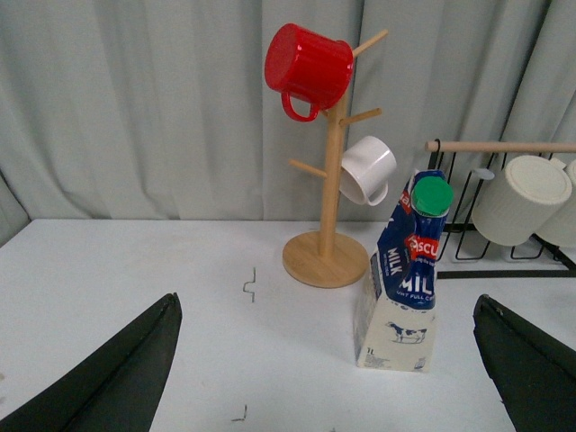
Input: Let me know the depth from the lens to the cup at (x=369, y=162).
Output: Roughly 18.0 inches.
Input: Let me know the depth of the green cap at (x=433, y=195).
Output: Roughly 11.0 inches.
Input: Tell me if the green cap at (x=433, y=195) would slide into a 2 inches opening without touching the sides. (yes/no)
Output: yes
